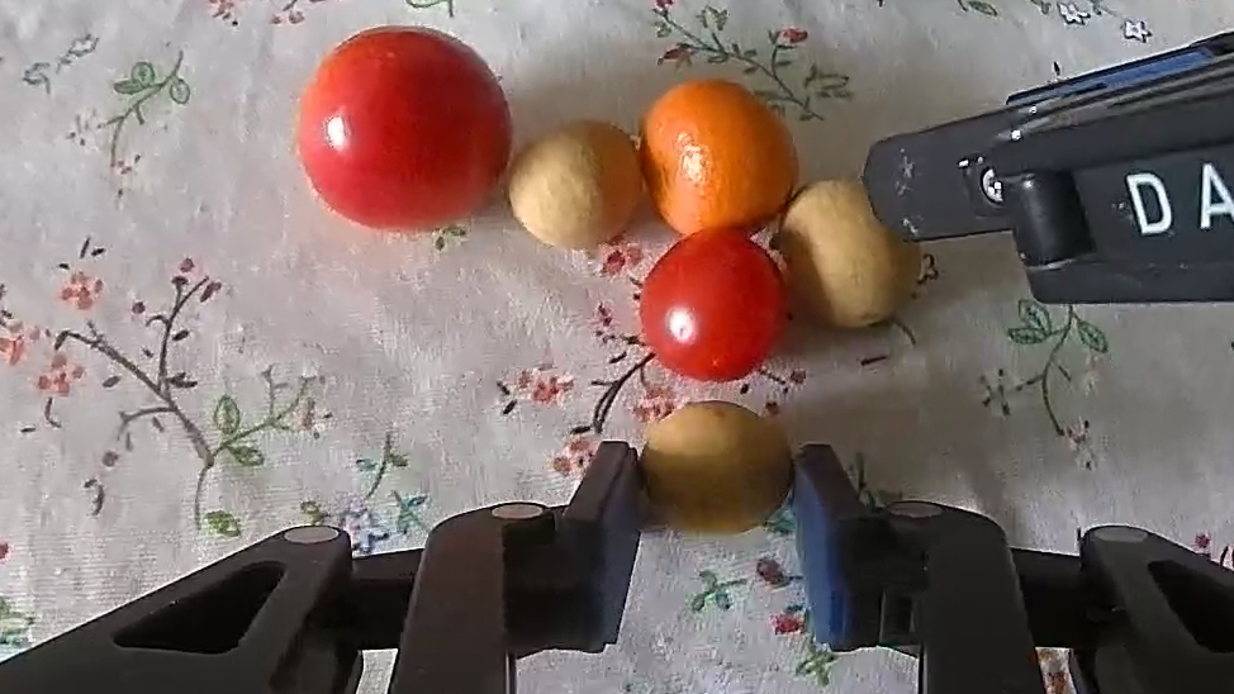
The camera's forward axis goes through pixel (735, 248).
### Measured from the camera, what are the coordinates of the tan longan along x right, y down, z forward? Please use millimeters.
-27, -13, 177

